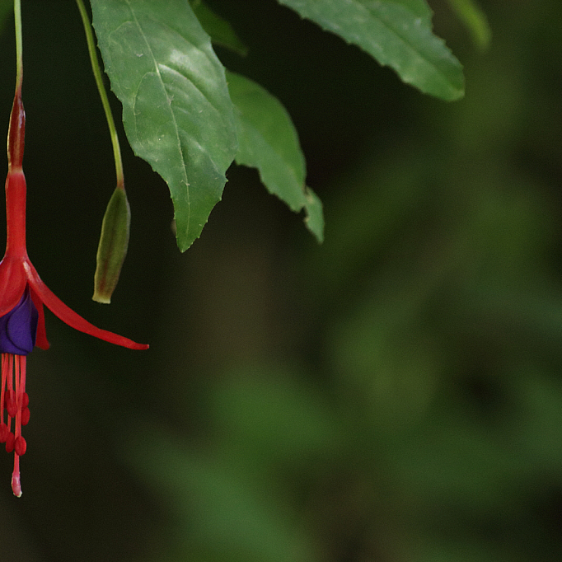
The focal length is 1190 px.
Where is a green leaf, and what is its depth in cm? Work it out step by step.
Position in the image: (273, 147)
Edges: (229, 70), (320, 241)
Size in pixels = sqrt((320 - 229)^2 + (241 - 70)^2) = 194 px
True size ≈ 3.0 cm
Depth = focal length * true size / size in pixels = 1190 * 3.0 / 194 = 18.4 cm
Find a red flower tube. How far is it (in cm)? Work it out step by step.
Position in the image: (13, 305)
Edges: (16, 92), (16, 494)
Size in pixels = 494 - 92 = 402 px
True size ≈ 5.3 cm
Depth = focal length * true size / size in pixels = 1190 * 5.3 / 402 = 15.7 cm
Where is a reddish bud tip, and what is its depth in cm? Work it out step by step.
Position in the image: (16, 133)
Edges: (15, 167), (18, 91)
Size in pixels = sqrt((18 - 15)^2 + (167 - 91)^2) = 76 px
True size ≈ 1.0 cm
Depth = focal length * true size / size in pixels = 1190 * 1.0 / 76 = 15.7 cm
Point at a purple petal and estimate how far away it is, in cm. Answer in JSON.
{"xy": [15, 329], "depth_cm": 15.8}
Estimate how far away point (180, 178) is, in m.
0.146
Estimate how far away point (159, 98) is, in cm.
14.8
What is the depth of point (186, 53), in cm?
15.2
